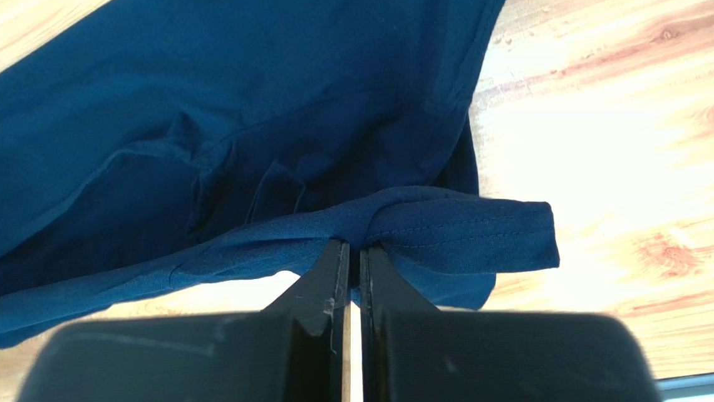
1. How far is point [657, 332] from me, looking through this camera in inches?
around 11.8in
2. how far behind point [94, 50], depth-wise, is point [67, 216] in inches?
around 2.1in
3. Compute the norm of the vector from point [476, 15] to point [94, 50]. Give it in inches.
around 9.8in
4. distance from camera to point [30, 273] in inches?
around 13.7in
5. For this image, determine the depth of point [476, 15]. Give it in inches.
around 8.4in
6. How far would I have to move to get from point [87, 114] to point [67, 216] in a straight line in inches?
around 3.6in
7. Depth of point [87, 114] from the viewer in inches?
around 11.3in
